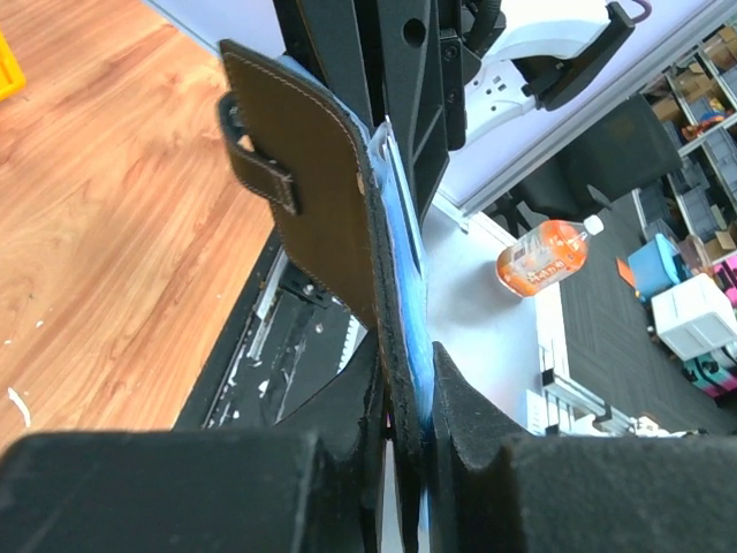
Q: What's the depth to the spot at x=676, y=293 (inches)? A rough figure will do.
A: 139 inches
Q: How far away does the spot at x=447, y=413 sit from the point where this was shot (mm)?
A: 85 millimeters
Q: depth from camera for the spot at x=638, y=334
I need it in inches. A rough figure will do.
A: 135 inches
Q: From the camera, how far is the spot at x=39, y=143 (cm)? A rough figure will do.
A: 52 centimeters
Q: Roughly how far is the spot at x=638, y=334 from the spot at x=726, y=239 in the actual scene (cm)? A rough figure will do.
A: 143 centimeters
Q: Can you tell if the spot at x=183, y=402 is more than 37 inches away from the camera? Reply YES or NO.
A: NO
